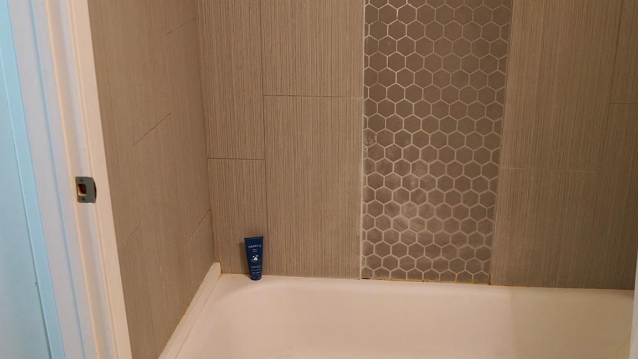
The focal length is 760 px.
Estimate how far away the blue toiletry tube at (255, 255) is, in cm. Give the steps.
Opposite edges: (254, 236), (254, 280)
Physical size ≈ 15.0 cm
Size in pixels = 280 − 236 = 44 px
Distance from the camera = focal length × physical size ÷ size in pixels = 760 × 15.0 ÷ 44 = 259.1 cm
